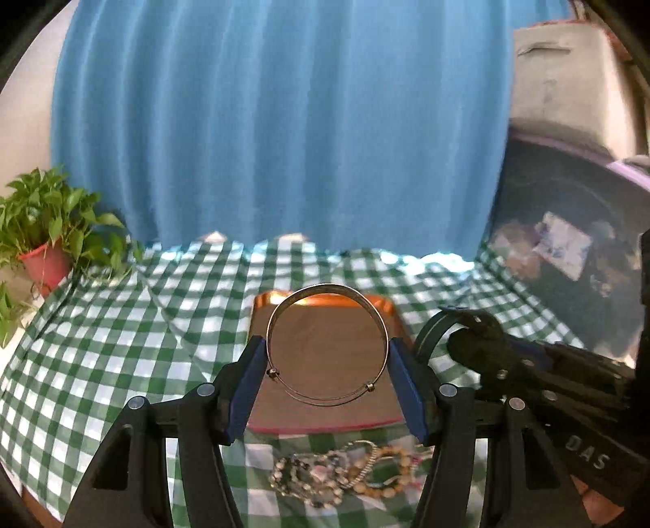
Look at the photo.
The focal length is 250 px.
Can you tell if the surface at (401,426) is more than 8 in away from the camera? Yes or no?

yes

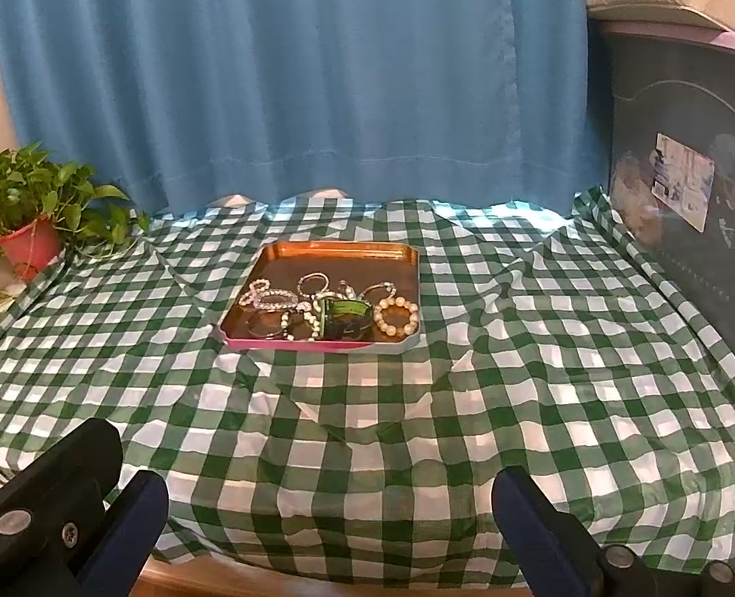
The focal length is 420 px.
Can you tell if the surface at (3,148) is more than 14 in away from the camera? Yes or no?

yes

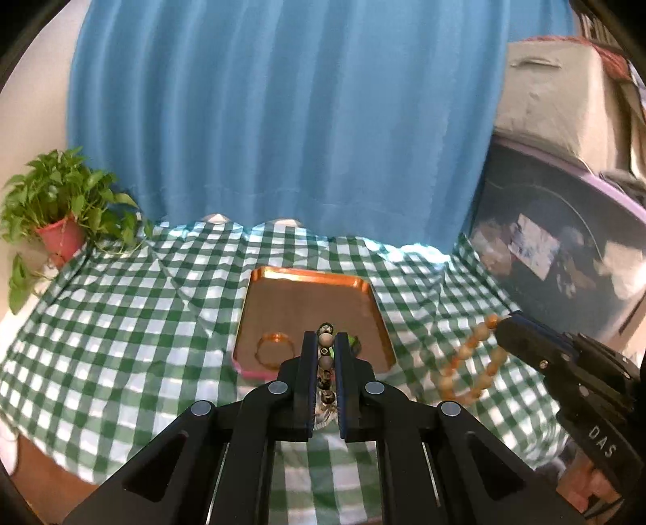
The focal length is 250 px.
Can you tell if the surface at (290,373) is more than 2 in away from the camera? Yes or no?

yes

